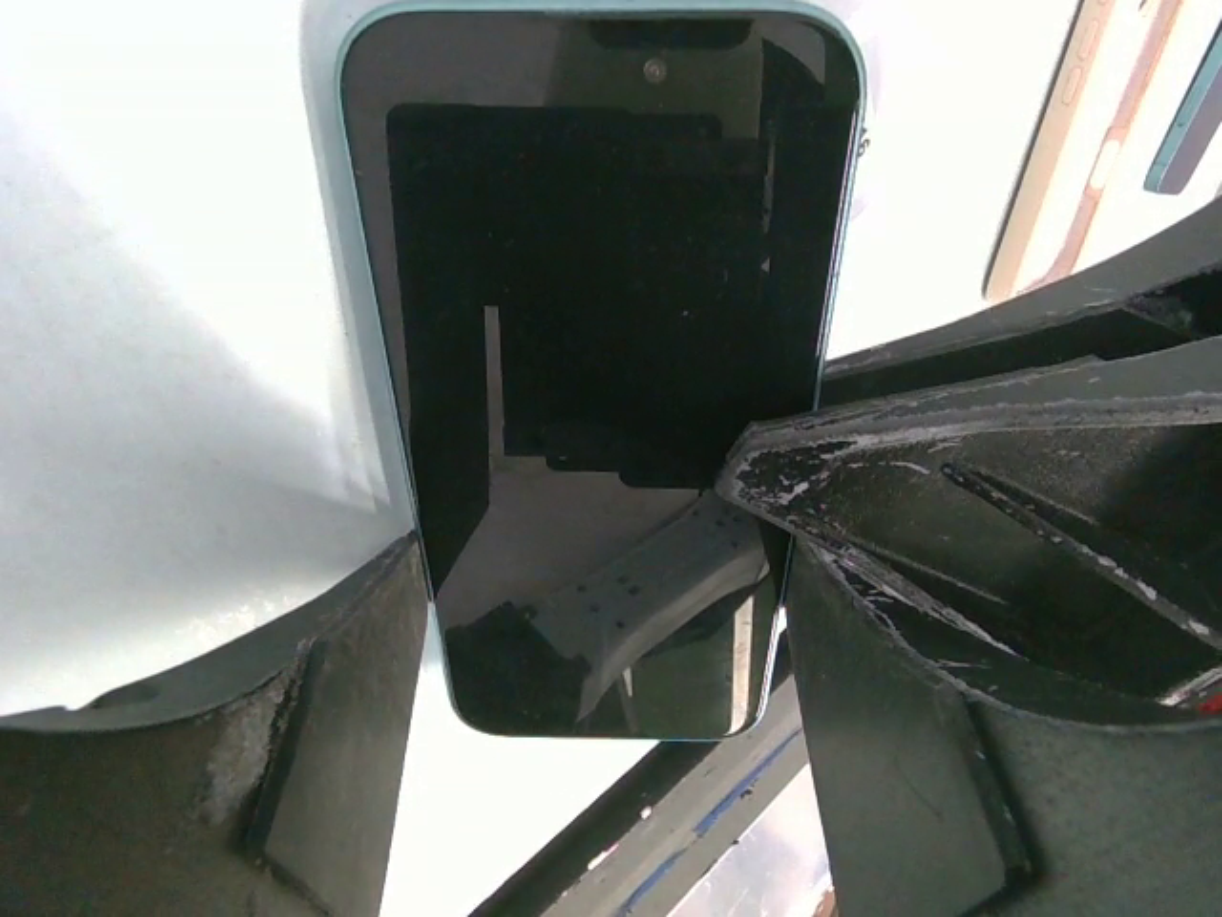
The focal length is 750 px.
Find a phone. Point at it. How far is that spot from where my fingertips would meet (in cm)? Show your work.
Where the fingertips would meet: at (608, 553), depth ~ 14.9 cm
Phone: at (604, 199), depth ~ 10.6 cm
Ahead = object depth - fingertip depth = 10.6 - 14.9 = -4.3 cm
Right of the fingertips ~ 0.0 cm
Down from the fingertips ~ -5.5 cm
Distance = sqrt(ahead**2 + right**2 + down**2) = sqrt((-4.3)**2 + 0.0**2 + (-5.5)**2) = 7.0 cm
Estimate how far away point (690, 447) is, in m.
0.128
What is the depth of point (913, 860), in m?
0.081
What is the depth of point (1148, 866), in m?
0.050
